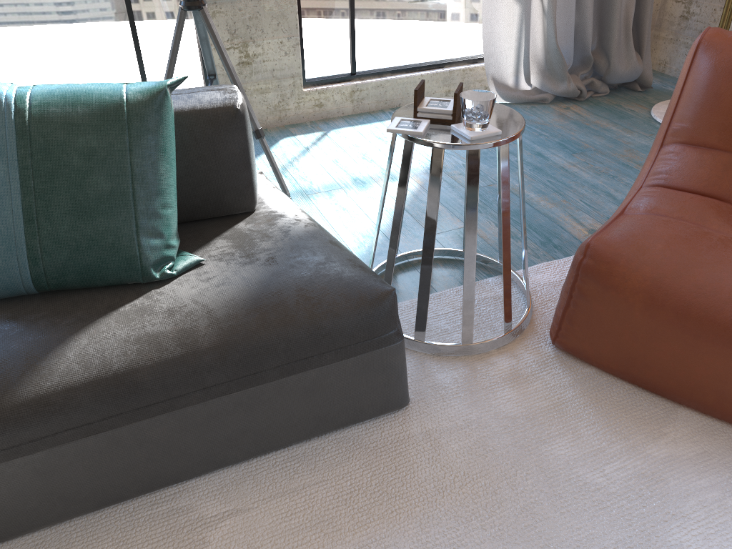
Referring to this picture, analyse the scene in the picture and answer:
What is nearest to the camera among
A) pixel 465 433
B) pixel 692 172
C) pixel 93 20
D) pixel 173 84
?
pixel 173 84

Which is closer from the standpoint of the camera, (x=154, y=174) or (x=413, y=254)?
(x=154, y=174)

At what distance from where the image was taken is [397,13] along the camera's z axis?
3401 millimetres

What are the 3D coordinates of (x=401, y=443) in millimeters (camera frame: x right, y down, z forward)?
(87, 414, 1553)

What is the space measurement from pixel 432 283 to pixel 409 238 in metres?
0.31

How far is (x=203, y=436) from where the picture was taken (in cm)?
142

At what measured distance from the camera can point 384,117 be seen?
347cm

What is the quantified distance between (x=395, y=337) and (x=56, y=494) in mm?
808

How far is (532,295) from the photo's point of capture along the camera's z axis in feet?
6.76

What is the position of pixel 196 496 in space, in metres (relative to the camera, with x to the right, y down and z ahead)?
(-0.38, 0.50, 1.43)

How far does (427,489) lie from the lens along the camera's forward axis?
1438 millimetres

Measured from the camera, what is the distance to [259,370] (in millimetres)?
1398

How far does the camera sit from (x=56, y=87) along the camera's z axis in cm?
141

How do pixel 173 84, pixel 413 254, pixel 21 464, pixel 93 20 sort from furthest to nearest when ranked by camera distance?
pixel 93 20 > pixel 413 254 > pixel 173 84 > pixel 21 464

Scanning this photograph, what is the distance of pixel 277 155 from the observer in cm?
306

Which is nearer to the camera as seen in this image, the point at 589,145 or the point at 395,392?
the point at 395,392

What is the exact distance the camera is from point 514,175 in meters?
2.83

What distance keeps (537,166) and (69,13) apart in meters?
2.20

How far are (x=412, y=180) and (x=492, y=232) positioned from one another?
54 cm

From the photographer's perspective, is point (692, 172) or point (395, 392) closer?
point (395, 392)

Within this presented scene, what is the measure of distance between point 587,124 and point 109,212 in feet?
8.84

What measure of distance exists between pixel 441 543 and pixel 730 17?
3090mm

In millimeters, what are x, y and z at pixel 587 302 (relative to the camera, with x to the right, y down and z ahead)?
(589, 73, 1687)
